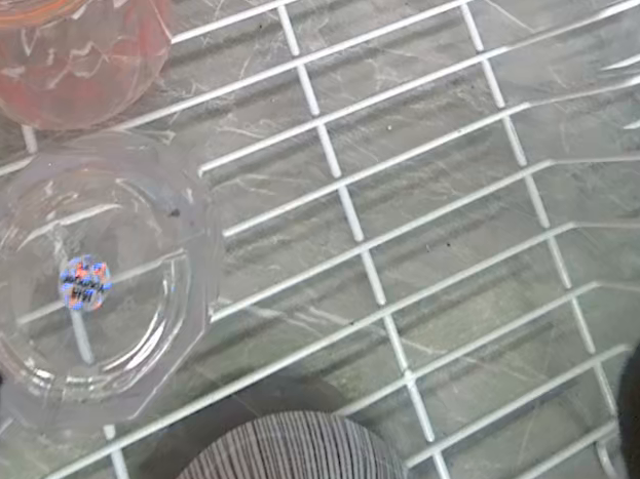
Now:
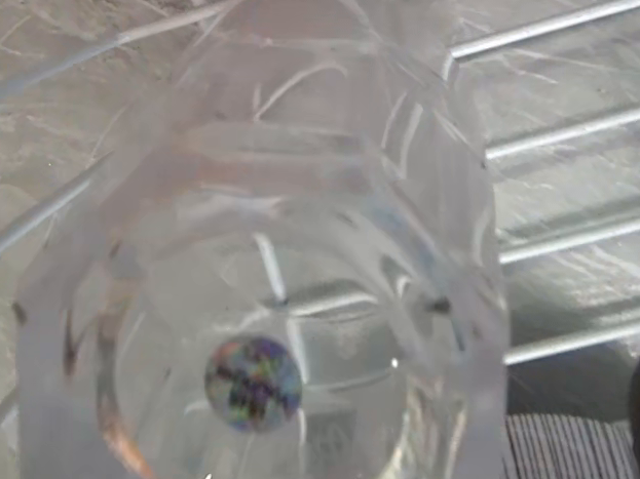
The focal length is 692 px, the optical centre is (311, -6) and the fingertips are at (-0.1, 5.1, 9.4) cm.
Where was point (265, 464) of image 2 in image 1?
[90, 332]
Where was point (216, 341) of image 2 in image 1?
[62, 262]
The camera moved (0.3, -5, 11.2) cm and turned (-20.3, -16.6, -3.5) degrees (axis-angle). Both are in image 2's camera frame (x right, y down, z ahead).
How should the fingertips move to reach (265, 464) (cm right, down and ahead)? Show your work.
Match in image 1: (90, 332)
Lens distortion: small
Corrected for the turn = (90, 332) rotated by (20.3, 16.6, 3.5) degrees = (299, 48)
Parallax in y = 48 − 464 = -416 px
Pixels from centre = 48 − (-6) = 54 px
Depth = (focal length × move down − pixels from centre × move ahead) / parallax = (692 × (-5) − 54 × 11.2) / (-416) = (-3460 − 604.8) / (-416) = -4064.8 / (-416) = 9.8 cm
Right of the camera ≈ -0.6 cm
Down from the camera ≈ 6.2 cm
From the fingertips = (right, down, depth) − fingertips = (-0.6, 6.2, 9.8) − (-0.1, 5.1, 9.4) = (-0.5, 1.1, 0.4) cm
Between the fingers? maybe
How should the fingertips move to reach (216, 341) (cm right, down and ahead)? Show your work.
Match in image 1: (62, 262)
Lens distortion: small
Corrected for the turn = (62, 262) rotated by (20.3, 16.6, 3.5) degrees = (276, -12)
Parallax in y = -12 − 341 = -353 px
Pixels from centre = -12 − (-6) = -6 px
Depth = (focal length × move down − pixels from centre × move ahead) / parallax = (692 × (-5) − (-6) × 11.2) / (-353) = (-3460 − (-67.2)) / (-353) = -3392.8 / (-353) = 9.6 cm
Right of the camera ≈ -1.3 cm
Down from the camera ≈ 4.5 cm
From the fingertips = (right, down, depth) − fingertips = (-1.3, 4.5, 9.6) − (-0.1, 5.1, 9.4) = (-1.2, -0.6, 0.2) cm
Between the fingers? yes
